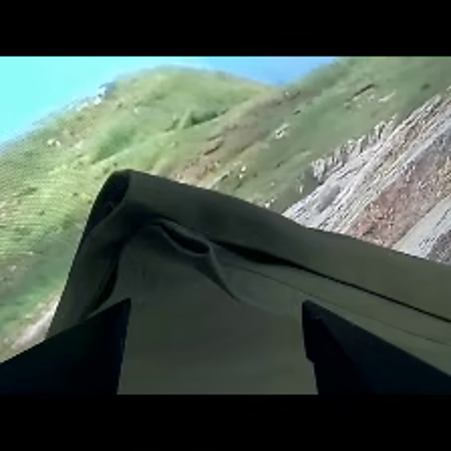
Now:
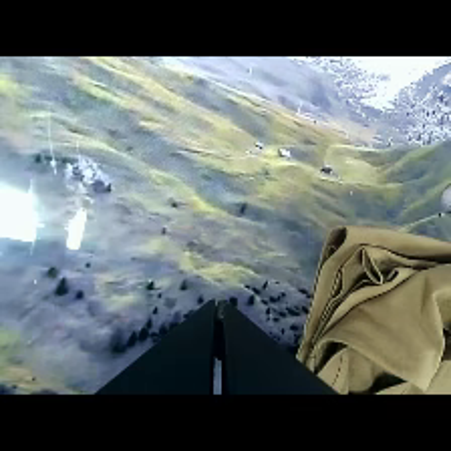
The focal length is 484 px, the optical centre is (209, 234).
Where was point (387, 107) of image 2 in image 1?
out of view
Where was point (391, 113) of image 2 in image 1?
out of view
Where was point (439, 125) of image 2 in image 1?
out of view
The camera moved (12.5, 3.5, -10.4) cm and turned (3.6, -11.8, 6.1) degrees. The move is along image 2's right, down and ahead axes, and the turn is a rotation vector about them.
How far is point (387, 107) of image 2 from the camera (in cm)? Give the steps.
Match in image 1: out of view, so can't triangulate
Depth ≈ 41.8 cm
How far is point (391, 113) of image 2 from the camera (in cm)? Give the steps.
Match in image 1: out of view, so can't triangulate
Depth ≈ 42.0 cm
